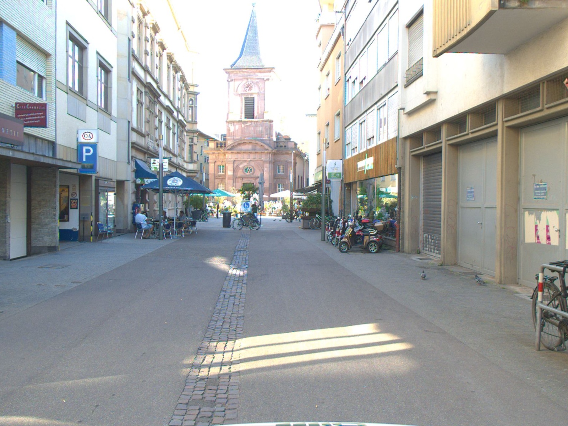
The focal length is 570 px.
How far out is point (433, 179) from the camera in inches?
705

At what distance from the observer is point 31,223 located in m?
18.1

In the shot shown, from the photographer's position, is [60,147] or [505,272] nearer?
[505,272]

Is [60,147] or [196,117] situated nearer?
[60,147]

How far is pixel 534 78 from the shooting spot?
1020 cm

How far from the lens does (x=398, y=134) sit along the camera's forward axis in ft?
64.4

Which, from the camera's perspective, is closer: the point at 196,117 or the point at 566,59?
the point at 566,59

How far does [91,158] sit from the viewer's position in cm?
2091

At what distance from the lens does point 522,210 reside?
1170 centimetres

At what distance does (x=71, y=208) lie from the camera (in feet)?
75.3

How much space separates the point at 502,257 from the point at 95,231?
16819mm

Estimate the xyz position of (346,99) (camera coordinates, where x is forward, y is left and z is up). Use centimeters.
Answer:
(3092, -337, 582)

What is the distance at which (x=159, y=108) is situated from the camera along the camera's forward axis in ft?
129

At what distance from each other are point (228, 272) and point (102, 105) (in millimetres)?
13565

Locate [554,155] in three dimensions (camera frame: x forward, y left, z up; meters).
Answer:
(10.48, -4.98, 1.01)

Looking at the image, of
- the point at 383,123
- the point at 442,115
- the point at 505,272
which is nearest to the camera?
the point at 505,272

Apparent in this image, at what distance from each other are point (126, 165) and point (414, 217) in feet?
48.6

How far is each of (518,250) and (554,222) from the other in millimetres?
1374

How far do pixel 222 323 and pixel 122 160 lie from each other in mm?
20828

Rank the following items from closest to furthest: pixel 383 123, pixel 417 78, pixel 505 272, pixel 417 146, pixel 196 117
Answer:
1. pixel 505 272
2. pixel 417 78
3. pixel 417 146
4. pixel 383 123
5. pixel 196 117

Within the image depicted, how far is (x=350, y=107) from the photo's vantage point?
1168 inches

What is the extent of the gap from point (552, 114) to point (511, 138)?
5.47 ft

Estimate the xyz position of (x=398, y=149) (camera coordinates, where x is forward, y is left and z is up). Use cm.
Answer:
(1959, -392, 208)
